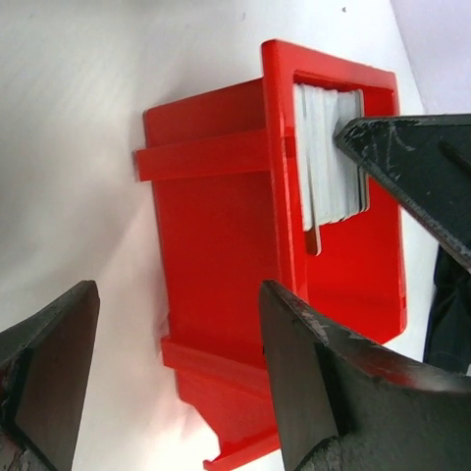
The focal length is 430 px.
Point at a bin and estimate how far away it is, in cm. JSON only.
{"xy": [218, 167], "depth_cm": 15.8}
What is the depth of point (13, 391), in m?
0.074
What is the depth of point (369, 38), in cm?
38.5
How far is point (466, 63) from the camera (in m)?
0.440
